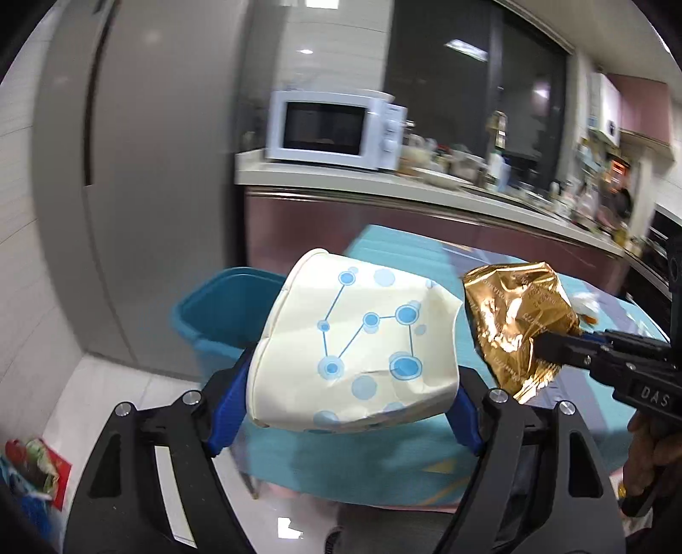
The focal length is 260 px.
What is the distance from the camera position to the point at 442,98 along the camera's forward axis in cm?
116.6

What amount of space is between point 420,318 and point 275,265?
29.30 inches

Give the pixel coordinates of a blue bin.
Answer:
[222, 315]

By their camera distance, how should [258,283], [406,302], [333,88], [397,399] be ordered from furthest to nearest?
1. [333,88]
2. [258,283]
3. [406,302]
4. [397,399]

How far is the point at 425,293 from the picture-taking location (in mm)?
109

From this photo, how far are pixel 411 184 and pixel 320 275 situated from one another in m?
0.74

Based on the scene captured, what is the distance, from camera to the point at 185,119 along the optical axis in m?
0.52

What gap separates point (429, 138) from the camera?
1.27 m

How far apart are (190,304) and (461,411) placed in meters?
0.44

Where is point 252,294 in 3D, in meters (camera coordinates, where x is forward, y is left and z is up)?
(0.514, 0.183, -0.037)

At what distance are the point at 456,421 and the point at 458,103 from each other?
165.8 cm

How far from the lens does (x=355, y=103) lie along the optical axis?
0.74 metres

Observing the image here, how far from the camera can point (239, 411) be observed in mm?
80

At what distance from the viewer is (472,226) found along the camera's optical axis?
79.7cm

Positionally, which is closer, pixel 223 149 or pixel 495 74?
pixel 223 149

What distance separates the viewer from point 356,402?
0.09 m

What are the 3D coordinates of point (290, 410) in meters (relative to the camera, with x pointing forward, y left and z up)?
(0.084, 0.019, -0.048)
